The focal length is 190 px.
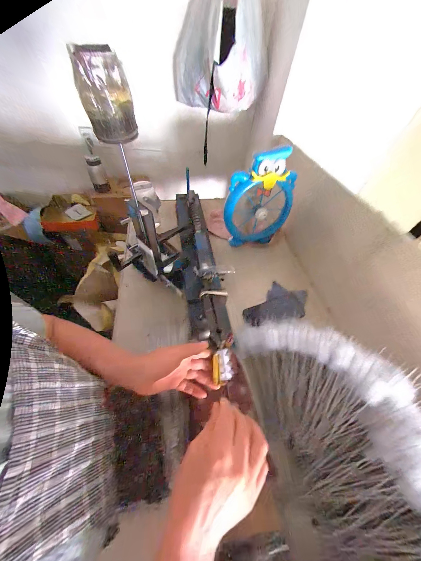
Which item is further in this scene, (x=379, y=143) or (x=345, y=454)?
(x=379, y=143)

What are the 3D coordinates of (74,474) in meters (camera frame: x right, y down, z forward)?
(-0.146, 0.208, 0.207)

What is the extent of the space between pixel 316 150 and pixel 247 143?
1.340ft

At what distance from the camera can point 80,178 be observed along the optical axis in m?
1.06

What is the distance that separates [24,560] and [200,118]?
1.38m

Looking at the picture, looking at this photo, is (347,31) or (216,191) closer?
(347,31)

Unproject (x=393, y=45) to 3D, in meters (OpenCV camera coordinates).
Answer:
(0.716, -0.919, 0.754)

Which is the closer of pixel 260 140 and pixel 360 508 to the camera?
pixel 360 508

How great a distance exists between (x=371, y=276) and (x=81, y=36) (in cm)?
74.4

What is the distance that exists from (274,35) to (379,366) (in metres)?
1.11

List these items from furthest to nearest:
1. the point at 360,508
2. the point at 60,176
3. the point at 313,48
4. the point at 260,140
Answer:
the point at 260,140
the point at 60,176
the point at 313,48
the point at 360,508

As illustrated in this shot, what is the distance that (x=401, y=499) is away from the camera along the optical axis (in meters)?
0.28

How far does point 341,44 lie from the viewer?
67.9 cm

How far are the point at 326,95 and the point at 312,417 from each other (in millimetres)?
1212

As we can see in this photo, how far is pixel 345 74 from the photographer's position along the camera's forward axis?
0.79 metres

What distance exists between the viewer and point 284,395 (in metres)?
0.39

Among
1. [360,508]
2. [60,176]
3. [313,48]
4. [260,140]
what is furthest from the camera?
[260,140]

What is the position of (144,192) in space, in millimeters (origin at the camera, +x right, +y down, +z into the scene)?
(-228, -303, 666)

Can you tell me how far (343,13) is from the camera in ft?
1.97

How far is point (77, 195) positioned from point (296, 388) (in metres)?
1.43

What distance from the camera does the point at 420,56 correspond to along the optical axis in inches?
32.03

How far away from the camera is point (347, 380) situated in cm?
33.8

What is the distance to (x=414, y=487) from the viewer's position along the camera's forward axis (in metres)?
0.27
